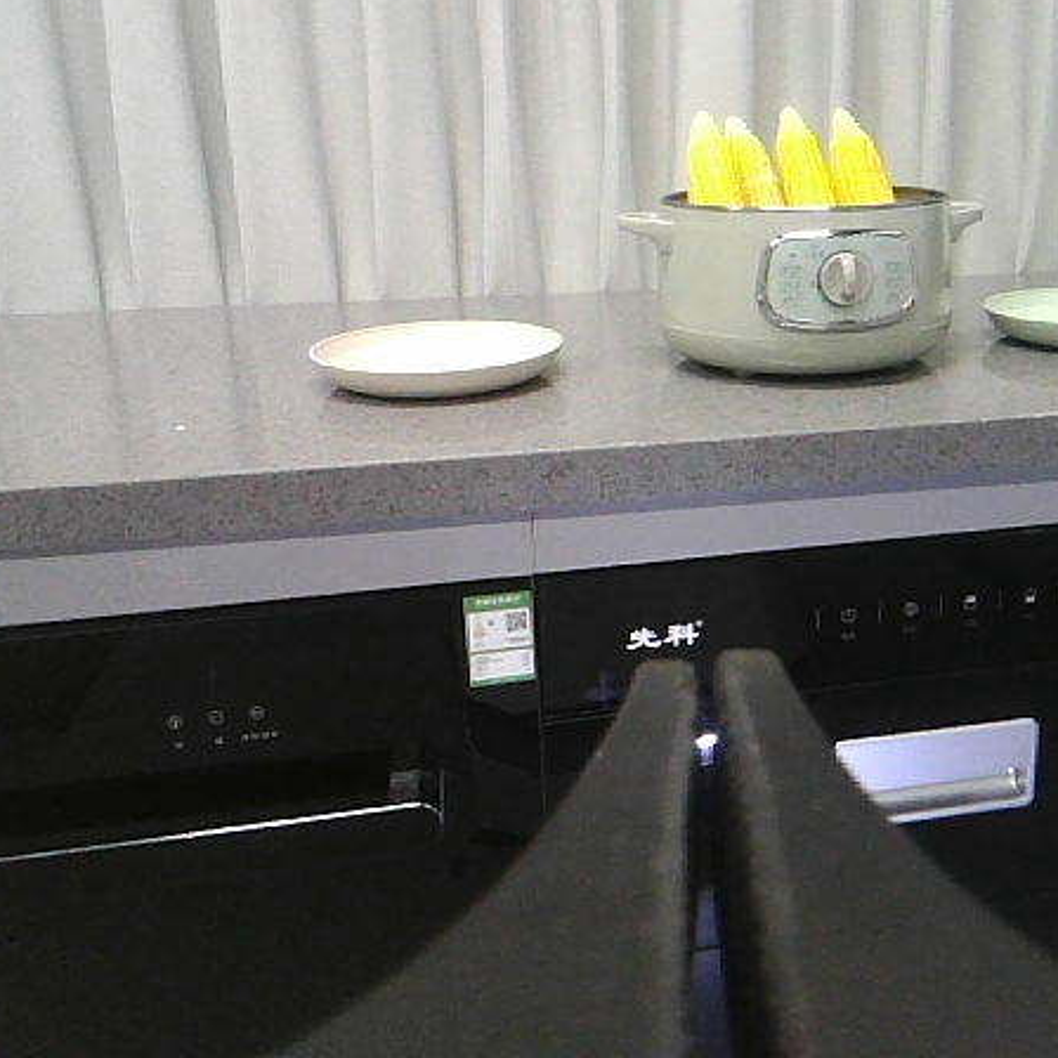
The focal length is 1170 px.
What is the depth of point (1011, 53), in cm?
139.0
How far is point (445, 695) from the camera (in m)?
0.783
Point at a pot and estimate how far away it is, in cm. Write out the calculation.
Pixel: (766, 289)
Edges: (800, 208), (803, 371)
Apparent size = sqrt((803 - 800)**2 + (371 - 208)**2) = 163 px
True size ~ 12.0 cm
Depth = focal length * true size / apparent size = 1170 * 12.0 / 163 = 86.1 cm
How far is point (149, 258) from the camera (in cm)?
125.0
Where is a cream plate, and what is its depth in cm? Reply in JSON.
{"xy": [1019, 319], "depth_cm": 100.7}
